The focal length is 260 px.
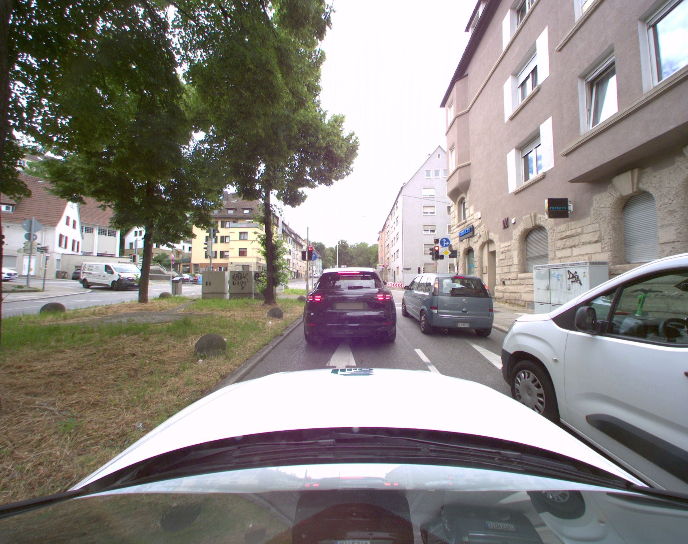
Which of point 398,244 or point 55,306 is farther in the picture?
point 398,244

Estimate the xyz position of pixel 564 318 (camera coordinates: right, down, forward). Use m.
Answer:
(1.82, 0.40, 2.17)

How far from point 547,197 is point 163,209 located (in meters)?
13.3

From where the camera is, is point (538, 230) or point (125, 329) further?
point (538, 230)

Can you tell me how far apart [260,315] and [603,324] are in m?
7.77

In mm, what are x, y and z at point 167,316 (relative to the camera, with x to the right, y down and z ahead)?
(-5586, 1392, 7943)

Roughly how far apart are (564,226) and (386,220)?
155 feet

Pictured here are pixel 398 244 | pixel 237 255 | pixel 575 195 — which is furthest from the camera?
pixel 237 255

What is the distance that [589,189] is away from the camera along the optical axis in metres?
7.42

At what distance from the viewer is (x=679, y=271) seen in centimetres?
167

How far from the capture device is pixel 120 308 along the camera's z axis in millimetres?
8975

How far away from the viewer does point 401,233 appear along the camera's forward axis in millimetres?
38558

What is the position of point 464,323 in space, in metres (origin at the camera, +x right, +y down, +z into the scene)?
(2.75, 1.23, 6.13)

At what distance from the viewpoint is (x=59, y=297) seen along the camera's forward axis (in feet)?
46.2

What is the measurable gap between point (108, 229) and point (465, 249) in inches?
666

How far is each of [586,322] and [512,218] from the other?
1072 centimetres

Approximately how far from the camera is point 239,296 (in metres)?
12.6

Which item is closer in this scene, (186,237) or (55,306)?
(186,237)

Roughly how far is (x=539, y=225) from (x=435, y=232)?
27.4 meters

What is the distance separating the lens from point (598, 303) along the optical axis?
206 centimetres

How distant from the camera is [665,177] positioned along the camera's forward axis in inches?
219

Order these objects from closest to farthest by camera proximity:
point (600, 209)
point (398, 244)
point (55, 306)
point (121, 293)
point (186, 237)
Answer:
point (600, 209)
point (186, 237)
point (55, 306)
point (121, 293)
point (398, 244)

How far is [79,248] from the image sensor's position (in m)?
38.2
